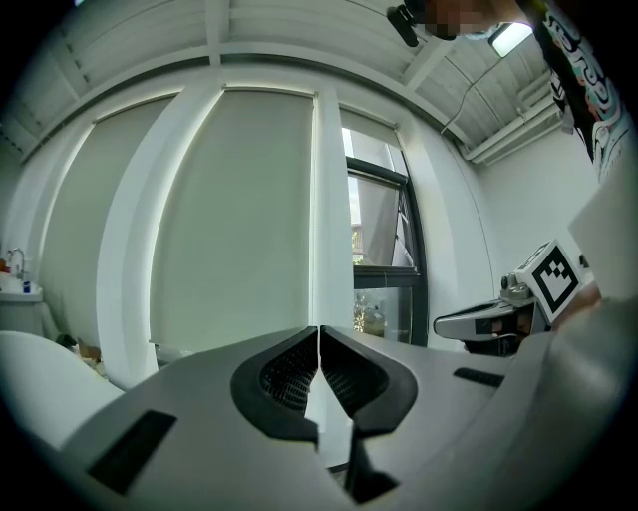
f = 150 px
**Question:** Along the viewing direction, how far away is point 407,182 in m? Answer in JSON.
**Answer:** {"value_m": 1.185}

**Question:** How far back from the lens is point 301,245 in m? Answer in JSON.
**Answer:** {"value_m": 0.755}

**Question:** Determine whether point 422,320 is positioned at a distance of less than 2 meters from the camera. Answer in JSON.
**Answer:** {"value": true}

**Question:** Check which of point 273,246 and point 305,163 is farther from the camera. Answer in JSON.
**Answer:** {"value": "point 305,163"}

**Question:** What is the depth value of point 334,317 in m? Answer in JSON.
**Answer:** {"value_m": 0.519}

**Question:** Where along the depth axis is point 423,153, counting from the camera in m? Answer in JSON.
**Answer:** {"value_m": 1.016}

